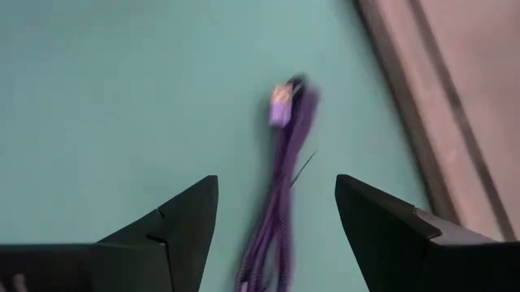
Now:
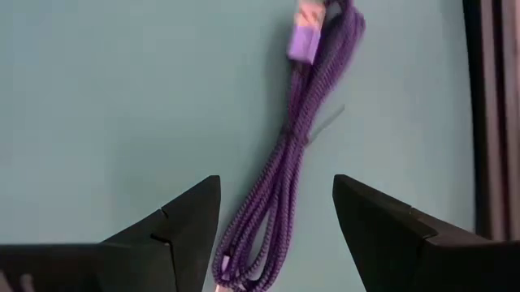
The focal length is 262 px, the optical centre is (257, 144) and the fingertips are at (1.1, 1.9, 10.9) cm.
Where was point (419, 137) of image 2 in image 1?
[375, 172]
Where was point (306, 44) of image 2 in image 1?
[282, 112]
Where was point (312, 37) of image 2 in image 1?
[286, 107]
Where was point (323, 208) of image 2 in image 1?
[316, 236]
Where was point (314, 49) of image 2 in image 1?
[289, 115]
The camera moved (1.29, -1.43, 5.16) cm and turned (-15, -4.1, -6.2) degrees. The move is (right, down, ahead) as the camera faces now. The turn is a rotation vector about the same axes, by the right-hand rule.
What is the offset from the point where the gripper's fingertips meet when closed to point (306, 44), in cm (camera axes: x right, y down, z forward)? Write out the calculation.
Same point in image 1: (282, 112)
Lens distortion: small
With the camera's turn undone = (282, 112) rotated by (15, 4.1, 6.2) degrees = (311, 42)
Disparity in x = 311 - 306 = 5 px, too small to triangulate
Estimated depth ≈ 14.0 cm
Right of the camera = (x - centre x) * depth / focal length = (306 - 257) * 14.0 / 262 = 2.6 cm
Down from the camera = (y - centre y) * depth / focal length = (44 - 144) * 14.0 / 262 = -5.3 cm
From the fingertips = (right, down, depth) - fingertips = (2.6, -5.3, 14.0) - (1.1, 1.9, 10.9) = (1.5, -7.2, 3.1) cm
Between the fingers? no
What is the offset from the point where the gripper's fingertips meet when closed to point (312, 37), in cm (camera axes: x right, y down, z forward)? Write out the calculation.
Same point in image 1: (286, 107)
Lens distortion: small
With the camera's turn undone = (286, 107) rotated by (15, 4.1, 6.2) degrees = (316, 37)
Disparity in x = 316 - 312 = 4 px, too small to triangulate
Estimated depth ≈ 14.0 cm
Right of the camera = (x - centre x) * depth / focal length = (312 - 257) * 14.0 / 262 = 2.9 cm
Down from the camera = (y - centre y) * depth / focal length = (37 - 144) * 14.0 / 262 = -5.7 cm
From the fingertips = (right, down, depth) - fingertips = (2.9, -5.7, 14.0) - (1.1, 1.9, 10.9) = (1.8, -7.6, 3.1) cm
Between the fingers? no
